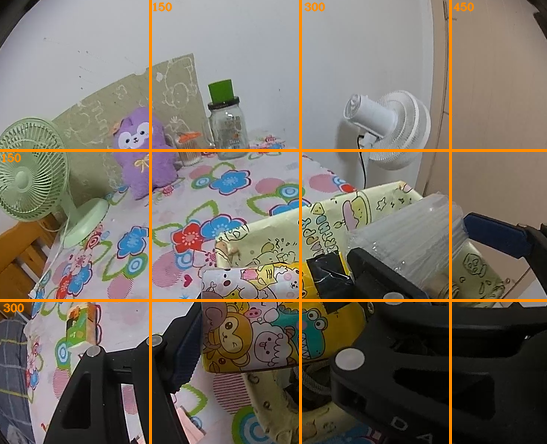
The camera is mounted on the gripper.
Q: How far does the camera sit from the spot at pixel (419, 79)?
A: 752 mm
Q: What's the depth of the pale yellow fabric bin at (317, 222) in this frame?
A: 197 mm
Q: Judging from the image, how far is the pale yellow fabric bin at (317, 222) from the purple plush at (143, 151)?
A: 426 mm
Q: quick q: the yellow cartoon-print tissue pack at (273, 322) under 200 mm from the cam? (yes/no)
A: yes
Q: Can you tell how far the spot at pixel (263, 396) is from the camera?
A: 90 mm
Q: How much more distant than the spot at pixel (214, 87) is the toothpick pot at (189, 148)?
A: 96 mm
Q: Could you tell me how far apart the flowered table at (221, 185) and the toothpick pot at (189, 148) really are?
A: 169 mm
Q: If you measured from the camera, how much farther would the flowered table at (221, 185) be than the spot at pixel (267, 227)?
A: 248 mm
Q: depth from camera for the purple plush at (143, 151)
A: 425 mm
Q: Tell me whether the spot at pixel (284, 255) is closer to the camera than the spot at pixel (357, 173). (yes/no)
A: yes
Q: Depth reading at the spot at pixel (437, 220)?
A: 110 mm
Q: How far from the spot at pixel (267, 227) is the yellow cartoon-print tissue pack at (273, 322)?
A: 101 mm
